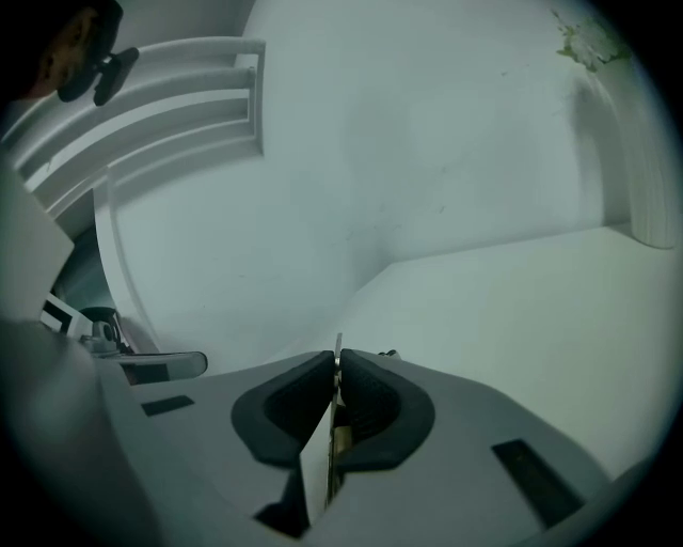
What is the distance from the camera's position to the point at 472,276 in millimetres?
220

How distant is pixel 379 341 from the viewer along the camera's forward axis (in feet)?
0.659

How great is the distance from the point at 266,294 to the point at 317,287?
0.291 meters

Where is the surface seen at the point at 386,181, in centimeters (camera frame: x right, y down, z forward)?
(12.2, -23.8, 39.3)

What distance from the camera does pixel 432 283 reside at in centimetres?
26.7

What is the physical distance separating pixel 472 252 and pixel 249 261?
35.92 inches

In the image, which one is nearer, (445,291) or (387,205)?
(445,291)

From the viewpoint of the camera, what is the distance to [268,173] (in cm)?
87.7

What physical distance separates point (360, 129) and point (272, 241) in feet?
2.283

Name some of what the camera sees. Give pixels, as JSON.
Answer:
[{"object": "metal clip", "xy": [337, 350]}]

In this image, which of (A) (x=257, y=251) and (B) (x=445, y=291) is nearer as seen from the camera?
(B) (x=445, y=291)

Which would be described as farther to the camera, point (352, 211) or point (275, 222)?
point (275, 222)

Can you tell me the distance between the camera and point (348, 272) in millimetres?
715

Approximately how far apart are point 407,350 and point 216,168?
1.197m

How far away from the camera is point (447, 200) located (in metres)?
0.306

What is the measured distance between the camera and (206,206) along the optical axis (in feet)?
2.246

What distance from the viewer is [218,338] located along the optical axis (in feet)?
2.140

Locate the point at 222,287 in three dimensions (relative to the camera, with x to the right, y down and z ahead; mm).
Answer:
(-596, 91, 700)
